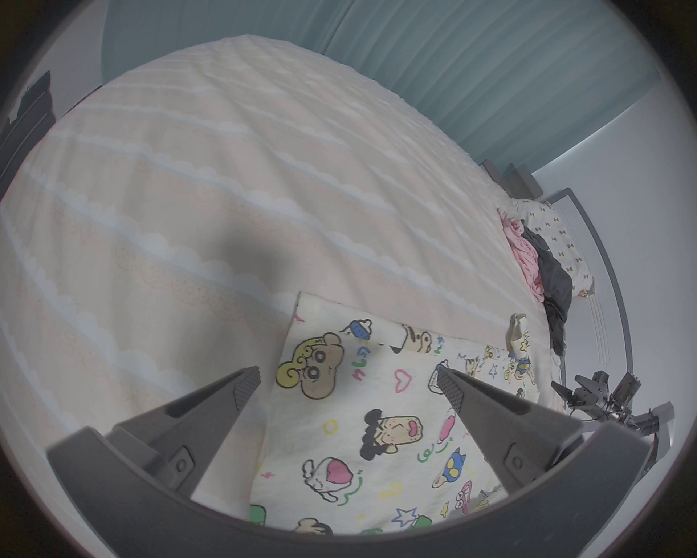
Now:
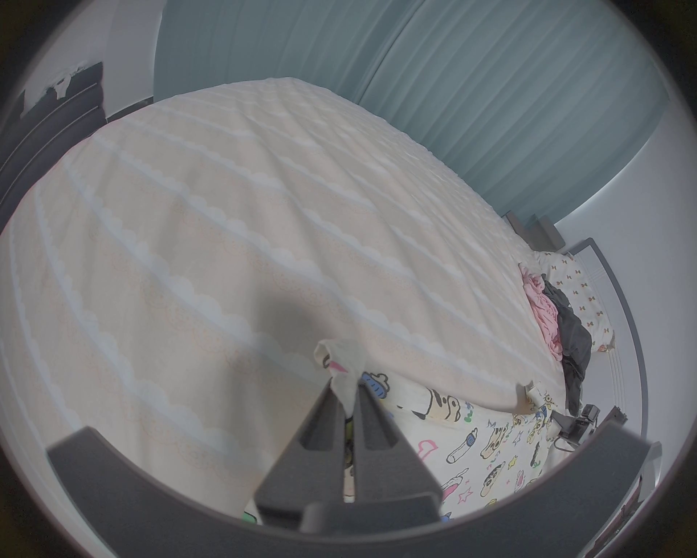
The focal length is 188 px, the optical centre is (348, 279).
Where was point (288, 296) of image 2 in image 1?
[268, 234]
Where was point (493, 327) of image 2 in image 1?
[477, 264]
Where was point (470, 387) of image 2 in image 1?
[462, 319]
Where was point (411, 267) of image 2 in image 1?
[392, 203]
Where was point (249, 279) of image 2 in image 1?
[225, 223]
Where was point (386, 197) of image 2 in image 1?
[360, 139]
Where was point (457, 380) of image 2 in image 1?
[450, 312]
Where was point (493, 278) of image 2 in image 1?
[473, 219]
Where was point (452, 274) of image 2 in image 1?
[434, 212]
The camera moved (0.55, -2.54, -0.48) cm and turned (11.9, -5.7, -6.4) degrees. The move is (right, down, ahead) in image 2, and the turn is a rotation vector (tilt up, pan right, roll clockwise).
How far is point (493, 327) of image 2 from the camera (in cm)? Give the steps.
Same point in image 1: (477, 264)
Lens distortion: too large to triangulate
Depth by eye ≈ 28.7 cm
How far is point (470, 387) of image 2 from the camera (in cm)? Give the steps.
Same point in image 1: (462, 319)
Lens distortion: too large to triangulate
Depth by eye ≈ 19.8 cm
